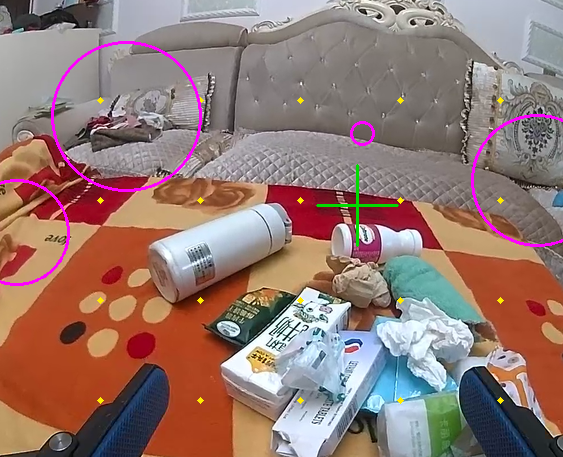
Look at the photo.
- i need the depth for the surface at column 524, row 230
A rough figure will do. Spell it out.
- forty inches
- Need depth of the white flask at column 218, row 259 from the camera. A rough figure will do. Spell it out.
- fourteen inches
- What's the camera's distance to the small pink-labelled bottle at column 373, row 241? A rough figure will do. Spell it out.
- fifteen inches
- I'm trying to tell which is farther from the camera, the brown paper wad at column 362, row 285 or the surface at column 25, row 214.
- the surface at column 25, row 214
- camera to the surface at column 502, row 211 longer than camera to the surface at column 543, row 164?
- no
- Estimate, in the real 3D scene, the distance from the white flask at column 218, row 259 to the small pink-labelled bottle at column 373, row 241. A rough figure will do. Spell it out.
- seven inches
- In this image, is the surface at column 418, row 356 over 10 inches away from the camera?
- no
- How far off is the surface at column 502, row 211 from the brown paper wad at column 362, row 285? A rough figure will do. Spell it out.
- thirty-nine inches
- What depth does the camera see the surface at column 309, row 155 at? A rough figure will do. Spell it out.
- forty-eight inches
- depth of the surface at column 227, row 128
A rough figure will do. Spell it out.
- seventy inches
